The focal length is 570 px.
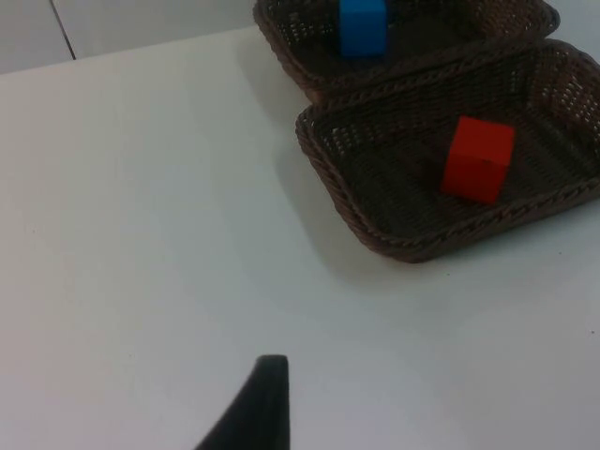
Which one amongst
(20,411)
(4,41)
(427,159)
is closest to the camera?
(20,411)

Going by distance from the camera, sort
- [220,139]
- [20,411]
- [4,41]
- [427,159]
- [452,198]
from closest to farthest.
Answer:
1. [20,411]
2. [452,198]
3. [427,159]
4. [220,139]
5. [4,41]

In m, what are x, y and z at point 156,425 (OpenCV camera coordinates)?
(-0.105, 0.134, 0.411)

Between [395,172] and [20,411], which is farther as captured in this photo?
[395,172]

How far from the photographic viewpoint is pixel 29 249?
52.3cm

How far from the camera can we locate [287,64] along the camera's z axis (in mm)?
564

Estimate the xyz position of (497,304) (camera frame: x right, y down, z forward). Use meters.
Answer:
(0.154, 0.055, 0.460)

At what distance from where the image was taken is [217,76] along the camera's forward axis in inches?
26.85

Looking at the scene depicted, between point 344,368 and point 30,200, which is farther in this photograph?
point 30,200

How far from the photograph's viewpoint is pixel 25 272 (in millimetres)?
506

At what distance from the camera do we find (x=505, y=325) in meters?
0.45

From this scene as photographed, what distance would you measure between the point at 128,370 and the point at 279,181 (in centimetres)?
22.7

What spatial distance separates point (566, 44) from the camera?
0.57 meters

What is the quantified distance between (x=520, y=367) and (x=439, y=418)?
0.246ft

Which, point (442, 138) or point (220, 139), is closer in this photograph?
point (442, 138)

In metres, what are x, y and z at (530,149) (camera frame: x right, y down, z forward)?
(0.216, -0.083, 0.554)

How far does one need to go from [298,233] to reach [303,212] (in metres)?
0.03

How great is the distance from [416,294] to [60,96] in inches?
18.67

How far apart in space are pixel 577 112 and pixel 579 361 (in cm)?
25.8

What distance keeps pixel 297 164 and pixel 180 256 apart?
0.15 metres

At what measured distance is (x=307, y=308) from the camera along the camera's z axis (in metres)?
0.47

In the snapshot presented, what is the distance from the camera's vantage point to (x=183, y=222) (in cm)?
53.5

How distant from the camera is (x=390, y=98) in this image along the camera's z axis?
1.799 ft
